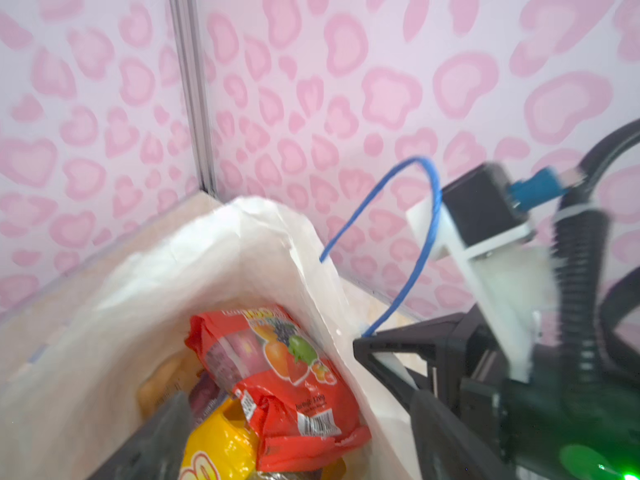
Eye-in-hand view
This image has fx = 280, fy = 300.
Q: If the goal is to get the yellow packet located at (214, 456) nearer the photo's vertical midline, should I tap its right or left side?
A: left
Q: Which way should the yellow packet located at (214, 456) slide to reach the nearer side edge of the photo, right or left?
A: left
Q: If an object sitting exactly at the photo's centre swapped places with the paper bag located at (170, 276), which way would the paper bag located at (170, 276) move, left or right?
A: right
